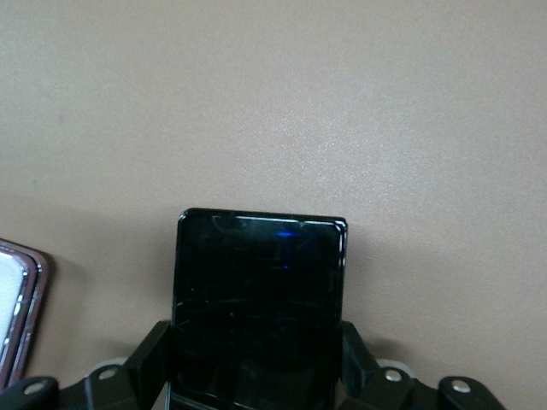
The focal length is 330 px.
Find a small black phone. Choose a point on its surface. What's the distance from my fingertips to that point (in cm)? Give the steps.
Where the fingertips would meet: at (255, 333), depth ≈ 16.4 cm
Small black phone: at (257, 294), depth ≈ 13.1 cm
Forward = object depth - fingertip depth = 13.1 - 16.4 = -3.3 cm
Right of the fingertips ≈ 0.3 cm
Down from the fingertips ≈ -2.8 cm
Straight-line distance = √(forward² + right² + down²) = √((-3.3)² + 0.3² + (-2.8)²) = 4.3 cm
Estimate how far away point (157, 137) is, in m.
0.149
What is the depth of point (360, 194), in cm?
14.5
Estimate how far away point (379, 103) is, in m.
0.144
